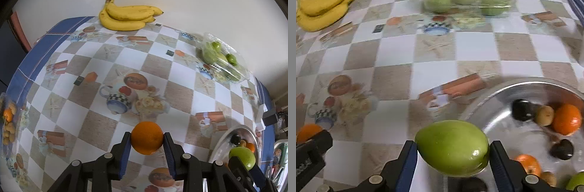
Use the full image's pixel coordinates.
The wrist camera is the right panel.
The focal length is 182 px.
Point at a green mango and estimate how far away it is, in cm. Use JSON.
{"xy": [452, 151], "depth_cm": 10.6}
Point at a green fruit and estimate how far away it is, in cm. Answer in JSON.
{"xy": [582, 181], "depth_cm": 15.7}
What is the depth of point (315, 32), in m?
0.351
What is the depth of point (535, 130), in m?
0.221
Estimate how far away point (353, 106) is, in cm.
25.1
